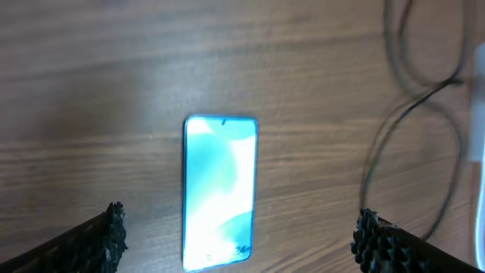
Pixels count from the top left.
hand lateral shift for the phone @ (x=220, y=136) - Left by 22 millimeters.
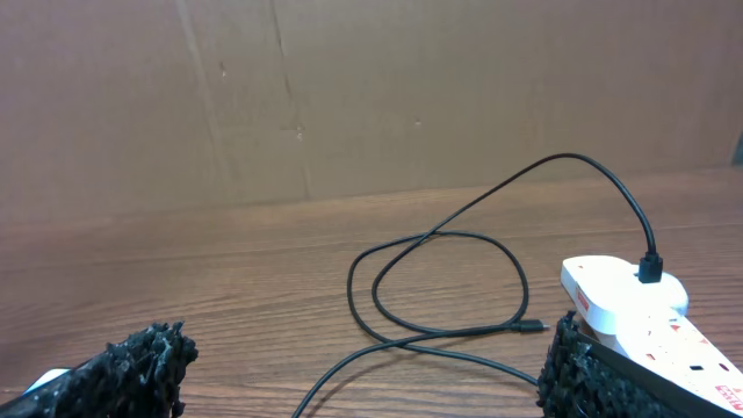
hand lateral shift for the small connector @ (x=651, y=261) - Right by 207 millimeters.
